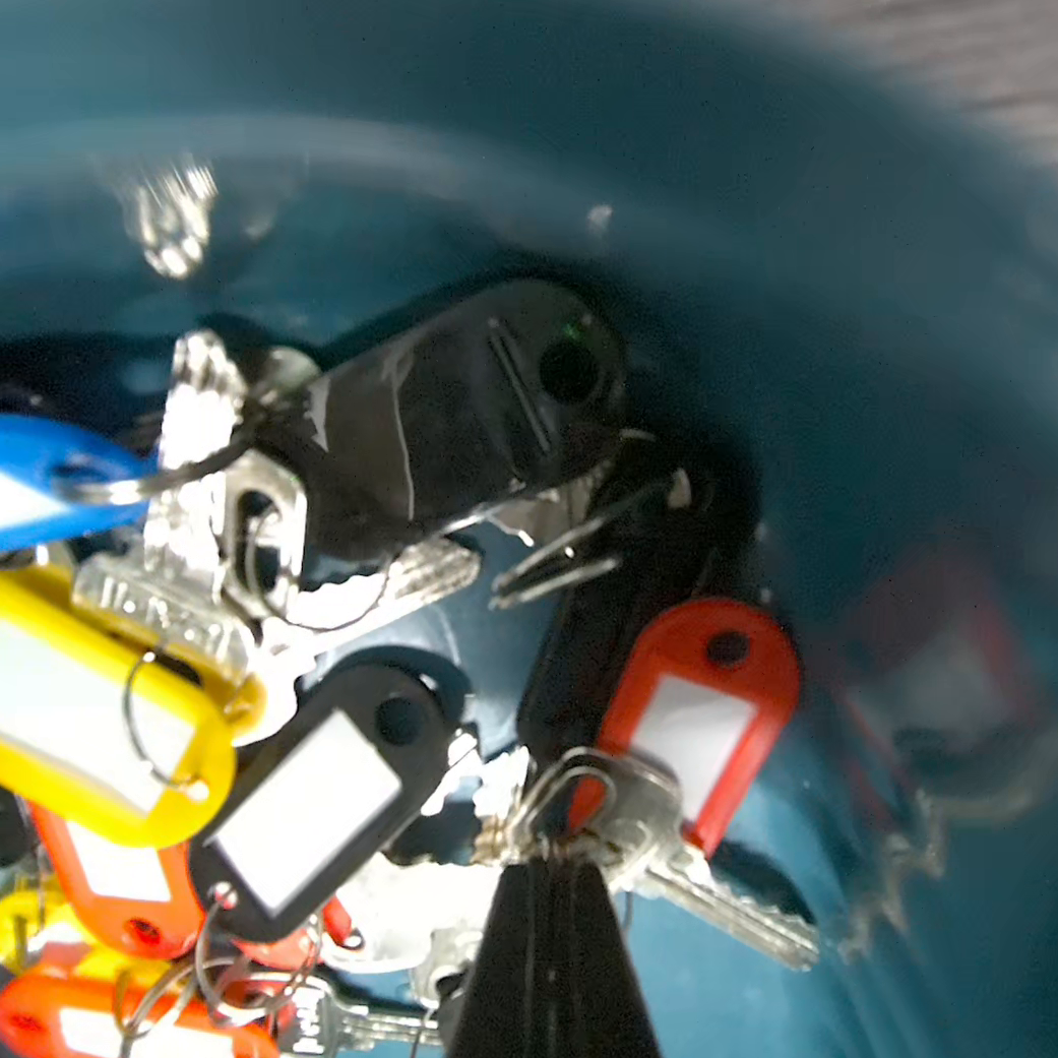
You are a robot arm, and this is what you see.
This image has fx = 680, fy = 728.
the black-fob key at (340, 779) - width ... 2.2 cm
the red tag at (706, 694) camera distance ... 8.8 cm
